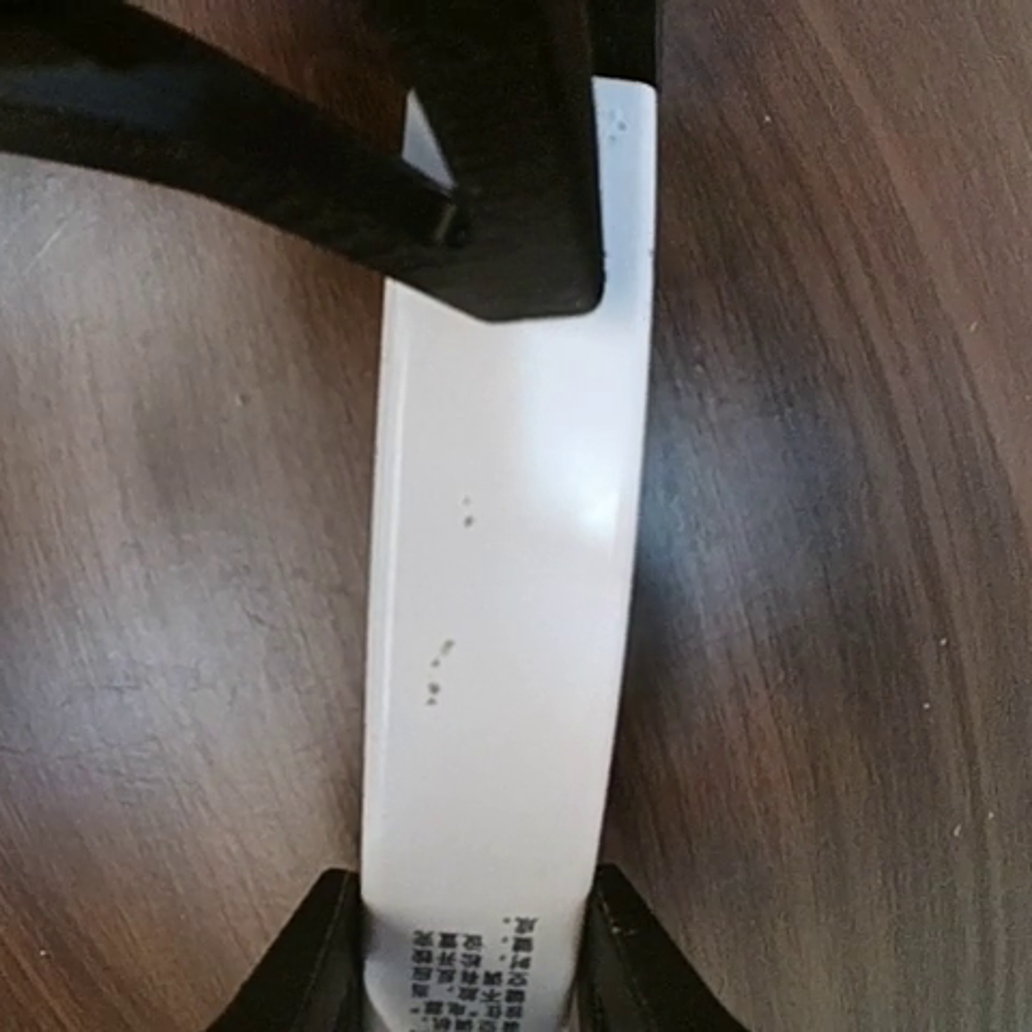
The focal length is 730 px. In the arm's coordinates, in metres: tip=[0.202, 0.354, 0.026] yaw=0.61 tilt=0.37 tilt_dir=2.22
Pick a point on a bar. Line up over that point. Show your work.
Bar: pixel (502, 538)
Spot straight below the gripper: (469, 902)
Error right in the image ≈ 0.004 m
Error up in the image ≈ 0.052 m
Image right, in the arm's axes = (cos(yaw), sin(yaw)) = (cos(0.61), sin(0.61)) = (0.820, 0.573)
Image up, in the arm's axes = (-sin(yaw), cos(yaw)) = (-0.573, 0.820)
Move = error right × image right + error up × image up = 0.004 × (0.820, 0.573) + 0.052 × (-0.573, 0.820) = (-0.027, 0.045) m
Target = tip + move = (0.202, 0.354) + (-0.027, 0.045) = (0.175, 0.399) m
Length of the move = √((-0.027)² + 0.045²) = 0.052 m
Lined up to begin with (within 0.02 m)? 0.052 ≥ 0.02, so no
